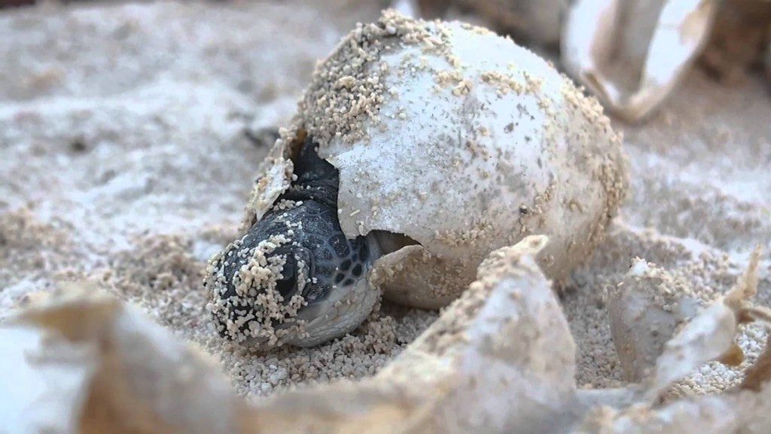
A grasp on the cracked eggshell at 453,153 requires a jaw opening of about 4.3 cm.
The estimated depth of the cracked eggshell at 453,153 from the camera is 13.5 cm.
